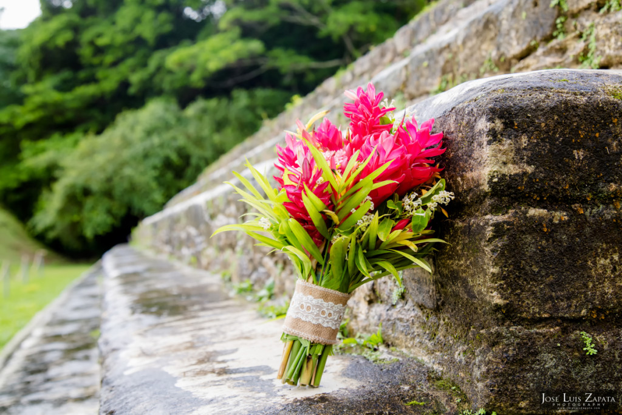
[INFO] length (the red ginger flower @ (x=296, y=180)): 14.1 cm
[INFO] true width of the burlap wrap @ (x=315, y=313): 6.8 cm
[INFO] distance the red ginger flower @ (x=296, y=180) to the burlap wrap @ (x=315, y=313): 16.7 cm
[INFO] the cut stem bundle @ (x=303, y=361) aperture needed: 6.3 cm
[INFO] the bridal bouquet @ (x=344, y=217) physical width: 26.2 cm
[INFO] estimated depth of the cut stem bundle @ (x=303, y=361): 71.6 cm
